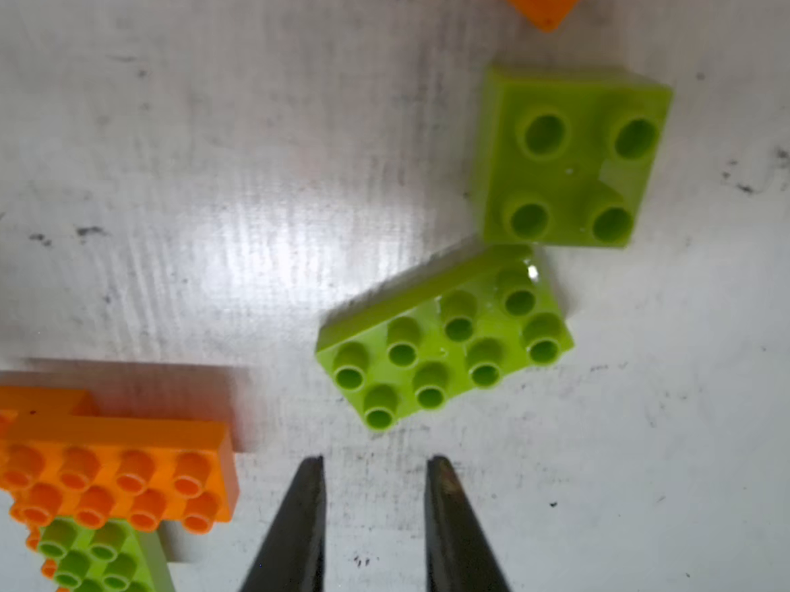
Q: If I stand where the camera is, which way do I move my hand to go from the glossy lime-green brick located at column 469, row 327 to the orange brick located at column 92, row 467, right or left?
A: left
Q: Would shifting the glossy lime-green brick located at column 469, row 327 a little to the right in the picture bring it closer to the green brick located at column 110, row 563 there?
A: no
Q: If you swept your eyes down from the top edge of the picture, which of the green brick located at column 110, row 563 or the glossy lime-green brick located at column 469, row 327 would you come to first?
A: the glossy lime-green brick
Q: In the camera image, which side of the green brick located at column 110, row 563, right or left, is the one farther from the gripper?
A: left
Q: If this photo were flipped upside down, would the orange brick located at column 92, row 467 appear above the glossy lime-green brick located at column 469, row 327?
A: yes
